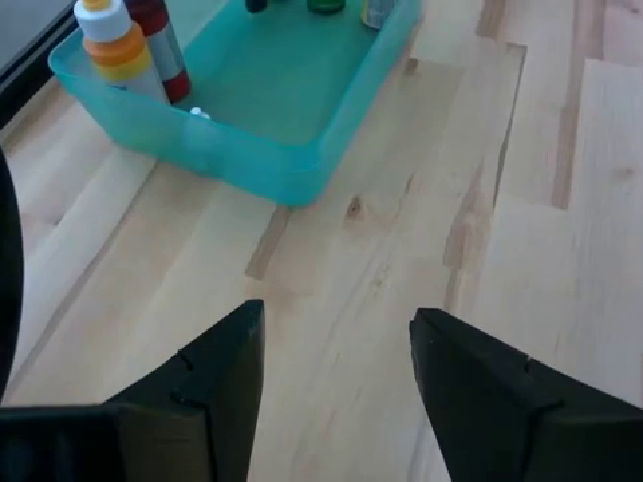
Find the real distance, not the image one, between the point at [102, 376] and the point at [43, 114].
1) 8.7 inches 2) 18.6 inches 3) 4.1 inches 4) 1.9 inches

1) 8.7 inches

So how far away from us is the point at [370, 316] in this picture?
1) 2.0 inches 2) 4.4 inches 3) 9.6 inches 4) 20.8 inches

3) 9.6 inches

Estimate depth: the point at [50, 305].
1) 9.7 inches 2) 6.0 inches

1) 9.7 inches

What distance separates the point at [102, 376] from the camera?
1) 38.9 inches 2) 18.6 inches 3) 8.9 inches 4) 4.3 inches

3) 8.9 inches

